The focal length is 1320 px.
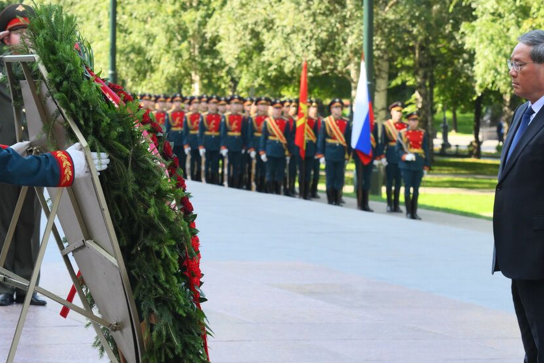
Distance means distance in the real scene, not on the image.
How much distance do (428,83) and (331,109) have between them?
62.9 ft

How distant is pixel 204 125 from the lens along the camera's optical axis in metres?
27.5

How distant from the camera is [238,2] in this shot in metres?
36.2

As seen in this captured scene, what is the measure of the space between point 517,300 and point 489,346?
2.60 meters

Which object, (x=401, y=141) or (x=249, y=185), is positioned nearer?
(x=401, y=141)

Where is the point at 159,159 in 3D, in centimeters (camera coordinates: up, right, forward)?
(8, -43, 499)

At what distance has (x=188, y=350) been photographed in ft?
16.3

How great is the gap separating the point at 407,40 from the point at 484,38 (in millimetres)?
4133

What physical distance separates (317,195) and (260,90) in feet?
75.9

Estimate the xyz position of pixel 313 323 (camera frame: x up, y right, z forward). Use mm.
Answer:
(-978, 286, 9085)

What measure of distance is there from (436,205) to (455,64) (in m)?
17.0

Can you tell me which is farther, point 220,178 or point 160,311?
point 220,178

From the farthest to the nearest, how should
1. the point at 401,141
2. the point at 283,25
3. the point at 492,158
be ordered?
1. the point at 492,158
2. the point at 283,25
3. the point at 401,141

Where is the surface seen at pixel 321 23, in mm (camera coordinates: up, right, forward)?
(4092, 1280, 34496)

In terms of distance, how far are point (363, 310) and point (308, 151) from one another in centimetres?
1486

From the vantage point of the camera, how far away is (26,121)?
5.38m

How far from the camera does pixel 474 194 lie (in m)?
28.8

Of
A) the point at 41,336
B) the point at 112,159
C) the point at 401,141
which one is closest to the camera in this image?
the point at 112,159

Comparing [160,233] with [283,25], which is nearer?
[160,233]

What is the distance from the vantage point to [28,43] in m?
4.91

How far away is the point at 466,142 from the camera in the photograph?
68512 mm

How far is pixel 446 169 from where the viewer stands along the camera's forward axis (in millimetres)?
41164

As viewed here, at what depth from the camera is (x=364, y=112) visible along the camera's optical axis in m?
21.6
